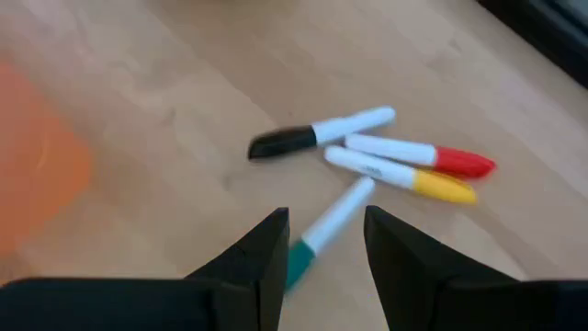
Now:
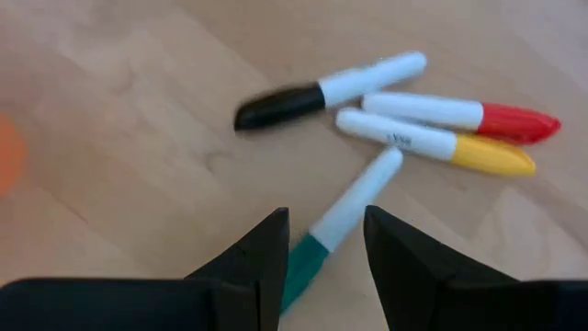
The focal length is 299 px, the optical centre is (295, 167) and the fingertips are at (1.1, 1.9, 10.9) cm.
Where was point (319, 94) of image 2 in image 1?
[312, 134]
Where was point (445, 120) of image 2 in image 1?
[407, 158]
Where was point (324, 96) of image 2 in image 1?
[316, 136]
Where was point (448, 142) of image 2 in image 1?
[410, 174]
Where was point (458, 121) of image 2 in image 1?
[418, 159]
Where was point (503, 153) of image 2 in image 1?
[451, 184]
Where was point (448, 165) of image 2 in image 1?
[409, 192]
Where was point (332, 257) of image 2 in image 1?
[317, 261]
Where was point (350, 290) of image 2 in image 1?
[336, 291]
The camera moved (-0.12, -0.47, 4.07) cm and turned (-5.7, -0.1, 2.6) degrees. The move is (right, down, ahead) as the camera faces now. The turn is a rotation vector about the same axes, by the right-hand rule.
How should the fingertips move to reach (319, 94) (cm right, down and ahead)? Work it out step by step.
Same point in image 1: (312, 134)
Lens distortion: small
With the camera's turn undone = (312, 134) rotated by (5.7, 0.1, -2.6) degrees = (311, 103)
Disparity in y = 103 - 94 = 9 px, too small to triangulate
Depth by eye ~ 12.2 cm
Right of the camera = (x - centre x) * depth / focal length = (319 - 295) * 12.2 / 299 = 1.0 cm
Down from the camera = (y - centre y) * depth / focal length = (94 - 167) * 12.2 / 299 = -3.0 cm
From the fingertips = (right, down, depth) - fingertips = (1.0, -3.0, 12.2) - (1.1, 1.9, 10.9) = (-0.1, -4.9, 1.3) cm
Between the fingers? no
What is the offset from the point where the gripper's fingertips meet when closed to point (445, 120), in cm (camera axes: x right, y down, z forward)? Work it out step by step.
Same point in image 1: (407, 158)
Lens distortion: small
With the camera's turn undone = (407, 158) rotated by (5.7, 0.1, -2.6) degrees = (407, 123)
Disparity in x = 407 - 445 = -38 px
Pixels from centre = 407 - 295 = 112 px
Depth = (focal length * move right - pixels from centre * move ahead) / disparity = (299 * (-0.12) - 112 * 4.07) / (-38) = (-35.88 - 455.84) / (-38) = -491.72 / (-38) = 12.9 cm
Right of the camera = (x - centre x) * depth / focal length = (445 - 295) * 12.9 / 299 = 6.5 cm
Down from the camera = (y - centre y) * depth / focal length = (120 - 167) * 12.9 / 299 = -2.0 cm
From the fingertips = (right, down, depth) - fingertips = (6.5, -2.0, 12.9) - (1.1, 1.9, 10.9) = (5.4, -3.9, 2.0) cm
Between the fingers? no
